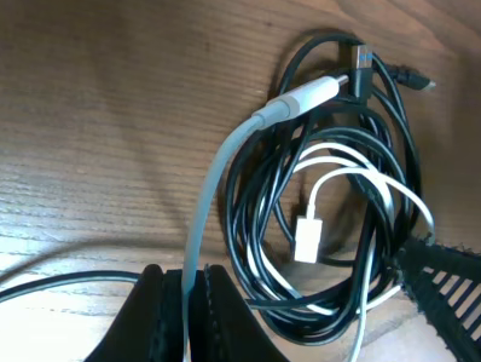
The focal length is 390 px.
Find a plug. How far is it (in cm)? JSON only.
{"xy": [308, 223], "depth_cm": 22.6}
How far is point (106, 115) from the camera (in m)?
0.180
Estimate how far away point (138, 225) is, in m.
0.193
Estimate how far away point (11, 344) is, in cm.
17.5
